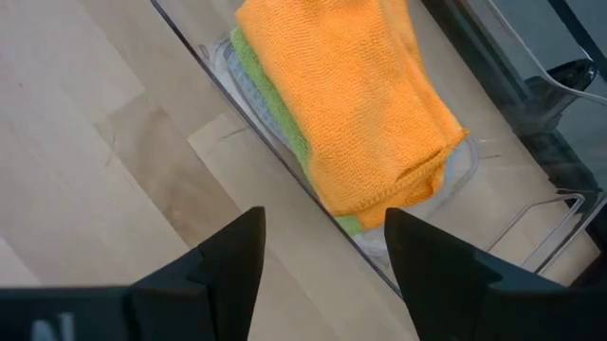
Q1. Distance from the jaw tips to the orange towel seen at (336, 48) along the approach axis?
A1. 0.093 meters

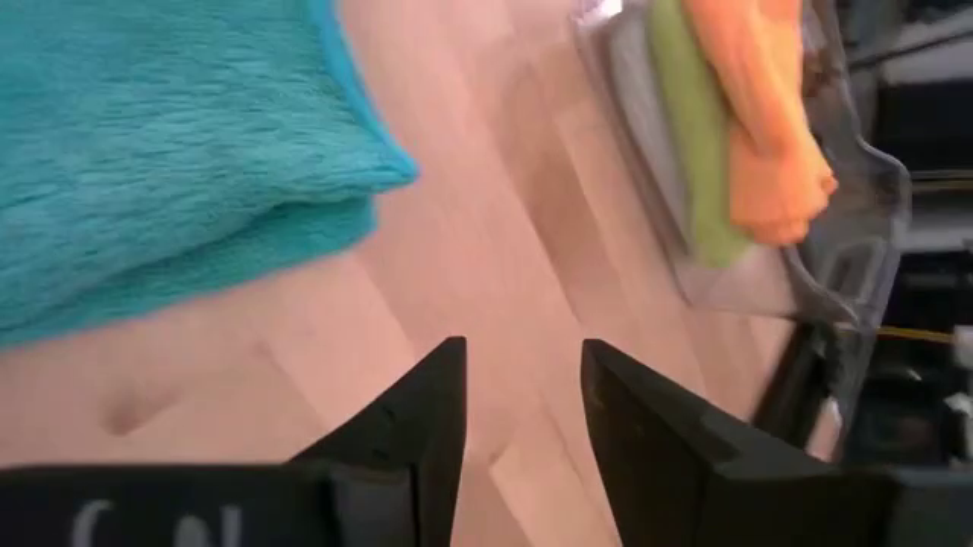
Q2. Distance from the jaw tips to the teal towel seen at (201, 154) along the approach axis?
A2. 0.061 meters

